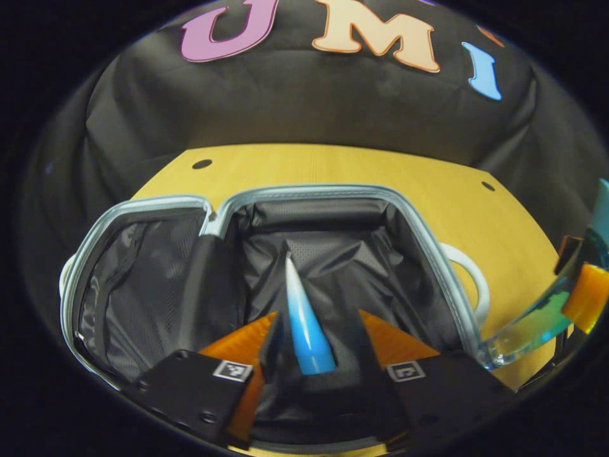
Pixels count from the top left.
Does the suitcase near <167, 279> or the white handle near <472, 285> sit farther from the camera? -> white handle
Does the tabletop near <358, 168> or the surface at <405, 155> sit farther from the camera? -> surface at <405, 155>
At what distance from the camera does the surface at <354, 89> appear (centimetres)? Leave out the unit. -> 39.9
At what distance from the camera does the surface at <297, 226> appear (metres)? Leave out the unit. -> 0.268
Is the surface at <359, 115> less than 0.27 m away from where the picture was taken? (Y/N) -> N.
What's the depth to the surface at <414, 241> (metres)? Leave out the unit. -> 0.208
